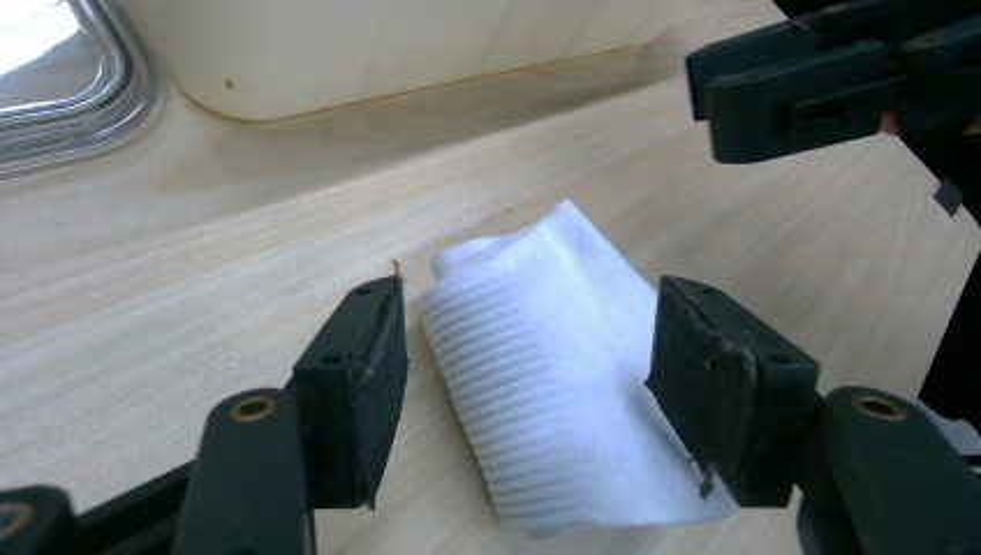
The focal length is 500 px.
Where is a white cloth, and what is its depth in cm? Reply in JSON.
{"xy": [540, 306], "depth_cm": 14.4}
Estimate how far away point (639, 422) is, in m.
0.134
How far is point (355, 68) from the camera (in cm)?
17.4
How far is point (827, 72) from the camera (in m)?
0.130
